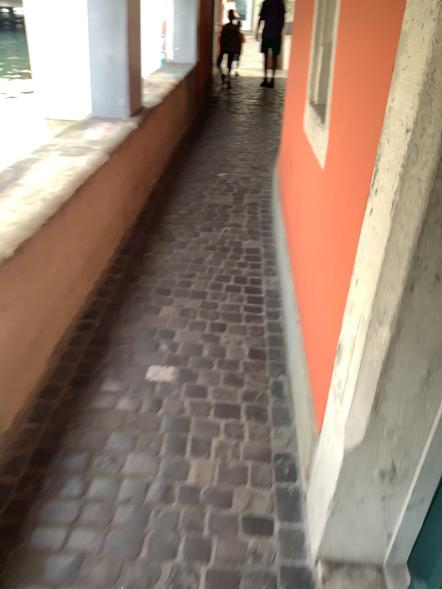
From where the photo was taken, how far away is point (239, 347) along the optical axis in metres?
2.27

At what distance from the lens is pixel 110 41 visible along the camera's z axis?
129 inches

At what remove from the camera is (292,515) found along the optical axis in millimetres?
1540

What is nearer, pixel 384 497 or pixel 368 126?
pixel 368 126

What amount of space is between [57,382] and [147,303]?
0.68 metres

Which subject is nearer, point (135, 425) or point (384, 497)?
point (384, 497)

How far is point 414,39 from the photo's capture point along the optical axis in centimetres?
84

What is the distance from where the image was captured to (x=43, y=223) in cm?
196

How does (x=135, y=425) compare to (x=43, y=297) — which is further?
(x=43, y=297)

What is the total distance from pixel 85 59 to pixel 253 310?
2.07 metres

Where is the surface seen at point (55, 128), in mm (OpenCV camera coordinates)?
(-1039, -1004, 3105)

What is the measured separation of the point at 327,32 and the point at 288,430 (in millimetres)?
1660

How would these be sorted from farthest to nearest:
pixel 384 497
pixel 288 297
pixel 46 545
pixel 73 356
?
pixel 288 297 → pixel 73 356 → pixel 46 545 → pixel 384 497

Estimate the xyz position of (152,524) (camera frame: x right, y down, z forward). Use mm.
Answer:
(-206, 714, 1486)

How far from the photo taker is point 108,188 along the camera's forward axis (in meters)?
2.81

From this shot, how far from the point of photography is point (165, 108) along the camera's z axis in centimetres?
459

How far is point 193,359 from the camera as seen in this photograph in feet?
7.15

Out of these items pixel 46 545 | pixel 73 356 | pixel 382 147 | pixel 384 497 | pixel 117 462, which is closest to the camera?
pixel 382 147

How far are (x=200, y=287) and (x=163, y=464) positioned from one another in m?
1.19

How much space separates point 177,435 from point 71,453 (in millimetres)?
372

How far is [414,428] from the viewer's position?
1.13 metres

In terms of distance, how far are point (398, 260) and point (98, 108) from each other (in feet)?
9.82

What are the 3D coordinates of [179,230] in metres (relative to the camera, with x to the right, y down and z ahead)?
(-0.28, -0.40, 3.37)
